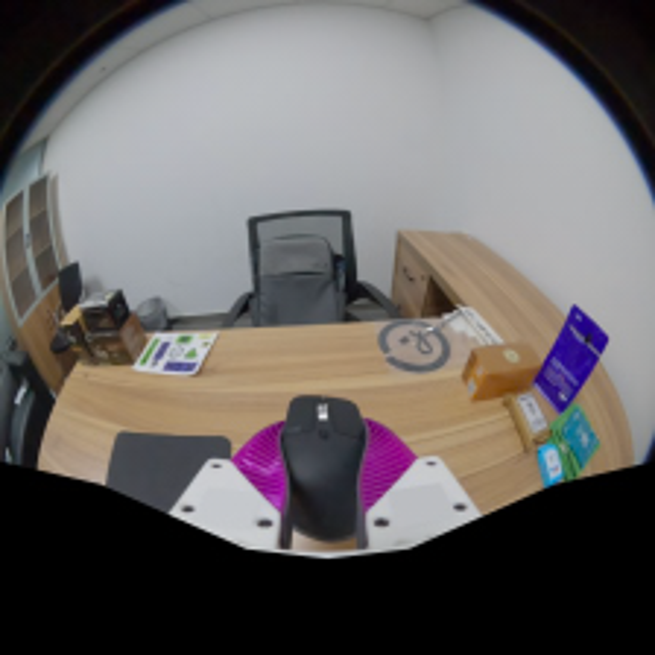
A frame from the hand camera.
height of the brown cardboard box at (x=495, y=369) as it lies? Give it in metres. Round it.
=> 0.08
